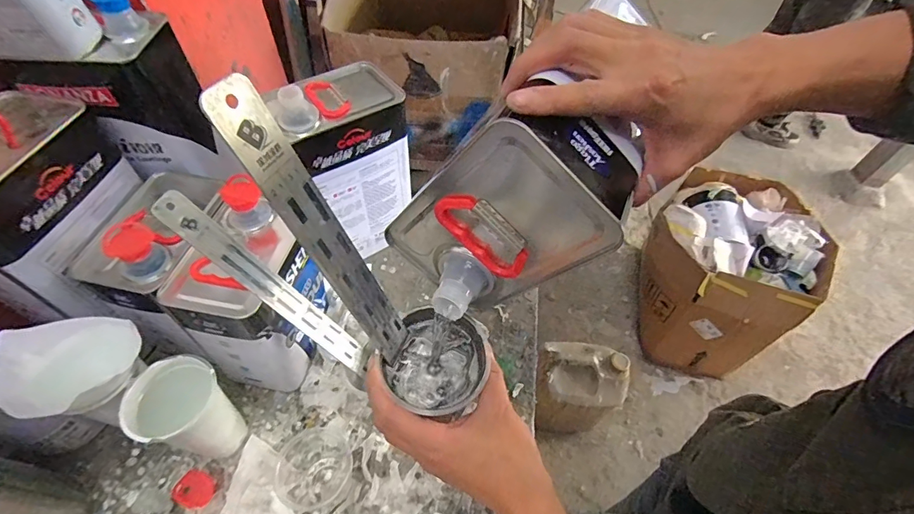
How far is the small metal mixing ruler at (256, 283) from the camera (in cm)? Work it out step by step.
Opposite edges: (159, 197), (363, 360)
True span ≈ 27.1 cm
Span in the image = √((363 − 159)² + (360 − 197)²) = 261 px
Focal length ≈ 440 px
Depth = focal length × true span ÷ span in the image = 440 × 27.1 ÷ 261 = 45.7 cm
